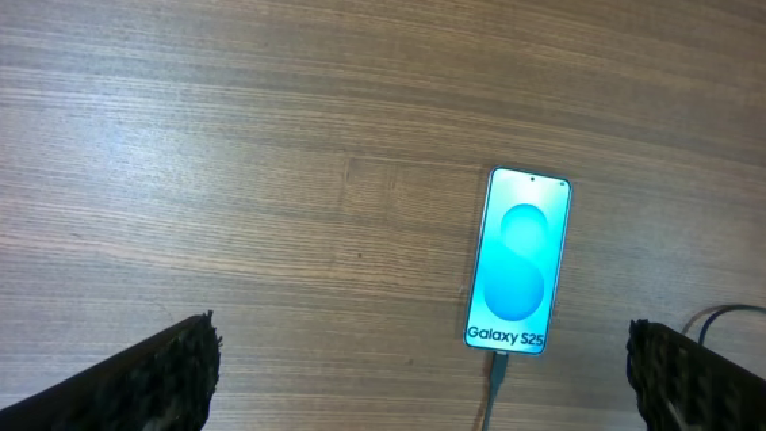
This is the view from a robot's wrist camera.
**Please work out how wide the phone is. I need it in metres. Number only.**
0.069

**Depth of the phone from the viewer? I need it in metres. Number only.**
0.356

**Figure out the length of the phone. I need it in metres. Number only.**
0.144

